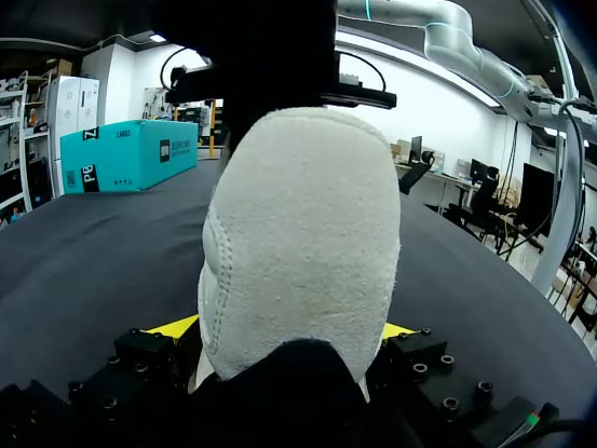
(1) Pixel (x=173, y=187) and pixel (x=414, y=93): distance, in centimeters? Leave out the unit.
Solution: 389.6
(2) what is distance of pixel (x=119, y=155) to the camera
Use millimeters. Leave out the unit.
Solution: 355
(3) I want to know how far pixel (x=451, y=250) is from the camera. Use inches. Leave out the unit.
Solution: 11.4
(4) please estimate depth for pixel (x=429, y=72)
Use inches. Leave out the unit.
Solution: 106.4
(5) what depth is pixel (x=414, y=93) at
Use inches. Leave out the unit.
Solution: 115.4
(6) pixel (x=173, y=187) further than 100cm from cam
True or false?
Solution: false
